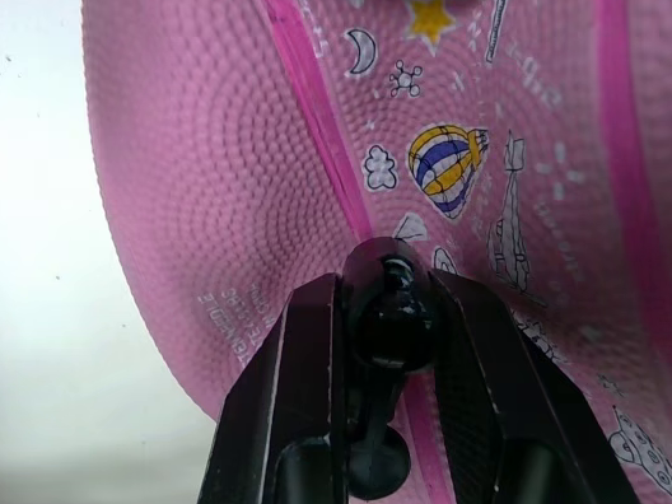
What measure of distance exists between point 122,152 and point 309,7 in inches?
1.52

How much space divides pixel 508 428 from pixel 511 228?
0.129 feet

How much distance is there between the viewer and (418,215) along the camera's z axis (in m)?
0.10

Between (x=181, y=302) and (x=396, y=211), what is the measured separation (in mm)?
46

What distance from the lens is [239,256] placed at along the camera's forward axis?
0.09 m

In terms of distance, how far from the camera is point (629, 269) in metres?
0.07

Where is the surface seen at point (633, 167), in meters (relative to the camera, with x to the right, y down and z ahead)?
(0.036, -0.010, 0.061)

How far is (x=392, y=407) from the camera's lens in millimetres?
88

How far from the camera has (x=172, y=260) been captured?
91 mm

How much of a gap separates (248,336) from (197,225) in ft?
0.08

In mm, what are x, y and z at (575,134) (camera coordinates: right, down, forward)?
(31, -15, 65)

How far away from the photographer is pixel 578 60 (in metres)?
0.06

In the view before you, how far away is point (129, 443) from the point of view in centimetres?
15.3

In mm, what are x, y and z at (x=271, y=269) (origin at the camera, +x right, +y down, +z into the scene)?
(-12, 3, 96)

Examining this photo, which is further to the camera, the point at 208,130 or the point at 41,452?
the point at 41,452

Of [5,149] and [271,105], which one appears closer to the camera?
[271,105]

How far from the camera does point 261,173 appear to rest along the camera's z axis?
0.09 m

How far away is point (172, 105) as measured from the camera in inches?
3.09

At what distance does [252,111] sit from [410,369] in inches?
1.94

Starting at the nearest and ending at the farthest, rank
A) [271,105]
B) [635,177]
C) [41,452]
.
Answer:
[635,177] < [271,105] < [41,452]

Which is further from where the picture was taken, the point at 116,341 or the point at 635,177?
the point at 116,341

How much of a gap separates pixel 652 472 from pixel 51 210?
16.2 centimetres

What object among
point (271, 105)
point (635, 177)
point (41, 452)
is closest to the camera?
point (635, 177)
